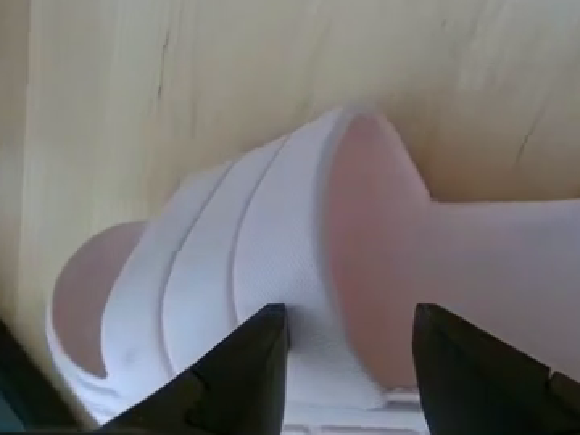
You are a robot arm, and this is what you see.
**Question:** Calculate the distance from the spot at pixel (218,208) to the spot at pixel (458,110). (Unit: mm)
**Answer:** About 89 mm.

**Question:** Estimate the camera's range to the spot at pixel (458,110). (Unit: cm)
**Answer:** About 17.4 cm.

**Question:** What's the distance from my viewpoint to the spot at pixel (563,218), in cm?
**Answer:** About 16.0 cm.

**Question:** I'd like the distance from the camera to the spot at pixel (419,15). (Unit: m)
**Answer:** About 0.171 m.

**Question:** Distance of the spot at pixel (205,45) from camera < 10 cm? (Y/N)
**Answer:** N.

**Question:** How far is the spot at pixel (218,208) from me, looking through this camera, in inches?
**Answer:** About 5.4 in.

